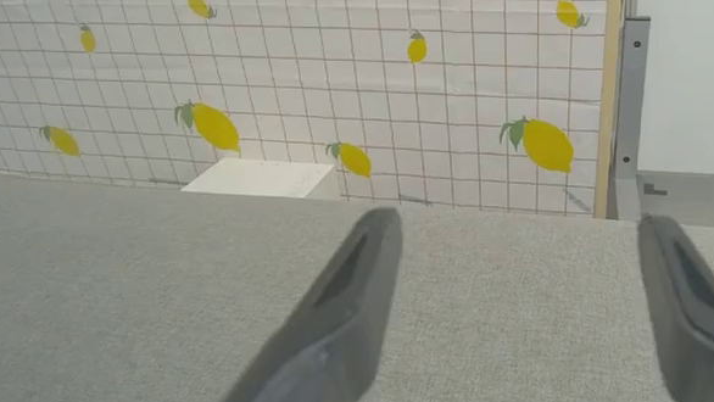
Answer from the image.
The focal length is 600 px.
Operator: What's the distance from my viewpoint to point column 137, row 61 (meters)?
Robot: 1.135 m
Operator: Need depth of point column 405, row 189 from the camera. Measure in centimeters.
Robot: 106.0 cm
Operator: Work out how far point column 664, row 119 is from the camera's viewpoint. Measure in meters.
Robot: 0.999 m
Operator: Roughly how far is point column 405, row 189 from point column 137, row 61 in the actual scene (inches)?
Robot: 20.2 in
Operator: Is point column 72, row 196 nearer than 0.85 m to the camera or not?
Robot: yep
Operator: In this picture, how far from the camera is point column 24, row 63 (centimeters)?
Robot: 123.4 cm
